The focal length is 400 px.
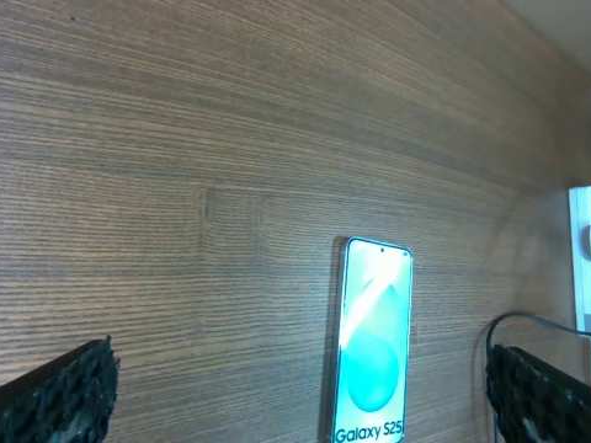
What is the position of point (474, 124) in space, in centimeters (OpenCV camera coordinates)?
(18.7, -10.1, 40.9)

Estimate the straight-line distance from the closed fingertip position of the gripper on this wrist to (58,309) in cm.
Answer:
14.1

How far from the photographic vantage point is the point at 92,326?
0.626 ft

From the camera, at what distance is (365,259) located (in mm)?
285

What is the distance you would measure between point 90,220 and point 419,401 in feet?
0.902

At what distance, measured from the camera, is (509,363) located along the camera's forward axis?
9.0cm

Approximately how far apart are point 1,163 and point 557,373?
0.213 m

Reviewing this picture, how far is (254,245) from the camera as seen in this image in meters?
0.245

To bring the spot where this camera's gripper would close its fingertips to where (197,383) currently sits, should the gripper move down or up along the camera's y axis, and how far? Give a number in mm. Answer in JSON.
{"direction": "down", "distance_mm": 53}

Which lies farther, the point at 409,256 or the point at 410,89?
the point at 410,89

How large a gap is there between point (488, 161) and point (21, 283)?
413mm

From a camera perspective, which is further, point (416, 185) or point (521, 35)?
point (521, 35)

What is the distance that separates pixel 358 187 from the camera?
0.301 m

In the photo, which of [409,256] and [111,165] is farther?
[409,256]

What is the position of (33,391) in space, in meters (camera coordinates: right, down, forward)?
(-0.045, 0.029, 0.070)

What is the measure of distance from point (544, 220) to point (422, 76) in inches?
10.39

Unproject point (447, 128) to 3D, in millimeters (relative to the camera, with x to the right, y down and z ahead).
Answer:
(147, -90, 379)

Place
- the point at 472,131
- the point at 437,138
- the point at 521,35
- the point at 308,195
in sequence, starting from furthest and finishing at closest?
the point at 521,35
the point at 472,131
the point at 437,138
the point at 308,195

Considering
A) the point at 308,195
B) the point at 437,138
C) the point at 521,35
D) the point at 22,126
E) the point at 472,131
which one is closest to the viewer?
the point at 22,126

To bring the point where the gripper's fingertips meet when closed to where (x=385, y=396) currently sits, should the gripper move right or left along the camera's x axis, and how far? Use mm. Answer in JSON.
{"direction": "right", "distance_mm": 63}

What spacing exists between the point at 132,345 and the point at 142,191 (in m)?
0.078

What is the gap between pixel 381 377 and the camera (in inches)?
11.11

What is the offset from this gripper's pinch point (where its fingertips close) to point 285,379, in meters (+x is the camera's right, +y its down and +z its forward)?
(-0.009, 0.064, 0.152)

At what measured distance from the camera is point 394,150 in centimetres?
33.0

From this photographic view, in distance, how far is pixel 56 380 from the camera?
0.075 metres

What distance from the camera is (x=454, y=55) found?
1.311 feet

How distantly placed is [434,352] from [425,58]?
0.875 feet
